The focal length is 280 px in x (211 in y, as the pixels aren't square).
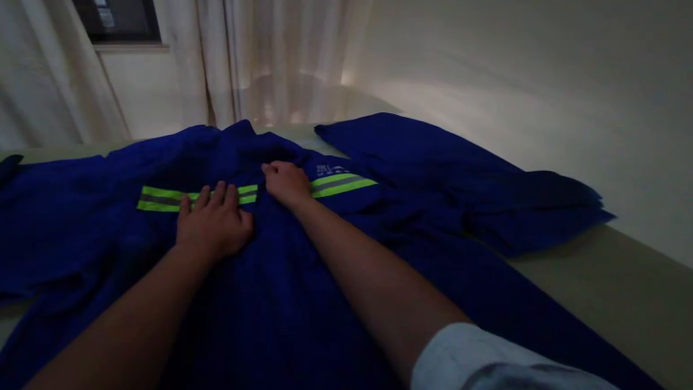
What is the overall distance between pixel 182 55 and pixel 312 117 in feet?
2.65

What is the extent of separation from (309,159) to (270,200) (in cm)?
16.0

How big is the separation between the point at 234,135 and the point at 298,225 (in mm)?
271

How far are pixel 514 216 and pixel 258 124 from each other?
1.38 metres

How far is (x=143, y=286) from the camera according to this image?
28.3cm

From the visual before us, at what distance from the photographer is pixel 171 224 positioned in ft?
1.33

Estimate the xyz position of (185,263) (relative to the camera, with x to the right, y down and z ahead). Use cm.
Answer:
(-18.3, 10.5, 32.3)

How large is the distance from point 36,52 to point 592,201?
1635 mm

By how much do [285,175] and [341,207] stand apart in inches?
4.55

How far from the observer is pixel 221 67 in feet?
3.40

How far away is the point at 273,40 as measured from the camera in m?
1.09

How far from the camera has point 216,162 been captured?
0.48 m

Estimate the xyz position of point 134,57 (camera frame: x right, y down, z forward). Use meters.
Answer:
(-0.948, -0.792, 0.953)

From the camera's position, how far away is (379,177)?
0.55 metres

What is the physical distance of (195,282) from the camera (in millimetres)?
320

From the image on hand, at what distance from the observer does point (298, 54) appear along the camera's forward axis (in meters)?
1.19

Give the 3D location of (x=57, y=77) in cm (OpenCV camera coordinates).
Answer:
(-106.6, -54.2, 74.5)

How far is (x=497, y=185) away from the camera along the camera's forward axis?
0.56 m
